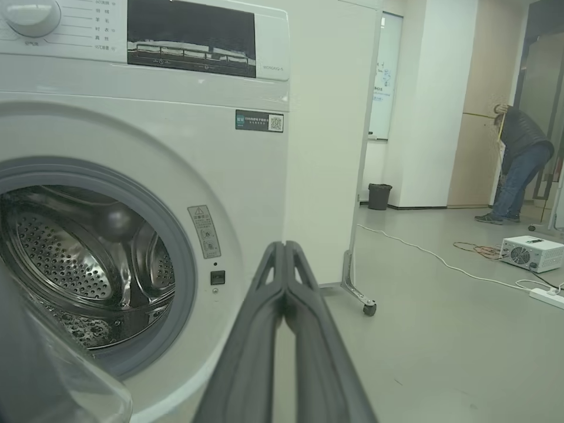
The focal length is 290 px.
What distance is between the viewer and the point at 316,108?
1.098m

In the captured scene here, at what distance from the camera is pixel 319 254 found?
1.277 metres

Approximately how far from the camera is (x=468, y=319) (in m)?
1.220

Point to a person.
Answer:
[516, 158]

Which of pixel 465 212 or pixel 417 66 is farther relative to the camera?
pixel 465 212

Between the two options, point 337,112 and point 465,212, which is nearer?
point 337,112

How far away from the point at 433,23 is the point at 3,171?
143.93 inches

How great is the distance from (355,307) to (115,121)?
121.1 centimetres

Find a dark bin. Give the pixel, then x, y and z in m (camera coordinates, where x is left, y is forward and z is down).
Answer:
[379, 196], at (-1.104, 3.282, -0.165)

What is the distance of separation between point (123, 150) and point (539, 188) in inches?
169.67

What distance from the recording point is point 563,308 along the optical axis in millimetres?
1331

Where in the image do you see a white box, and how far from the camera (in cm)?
(533, 253), 177.1 cm

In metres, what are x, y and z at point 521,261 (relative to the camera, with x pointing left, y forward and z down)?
(-1.547, 1.832, 0.326)

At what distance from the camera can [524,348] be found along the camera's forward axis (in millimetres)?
1039

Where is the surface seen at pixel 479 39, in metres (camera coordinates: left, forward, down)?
(-2.175, 3.053, -1.897)

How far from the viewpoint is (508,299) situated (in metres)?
1.406

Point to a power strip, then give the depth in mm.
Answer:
[551, 299], 1392 mm

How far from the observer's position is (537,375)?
90.6 cm

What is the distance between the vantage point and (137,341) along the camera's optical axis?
1.384 ft

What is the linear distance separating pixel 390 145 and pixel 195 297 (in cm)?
330.1
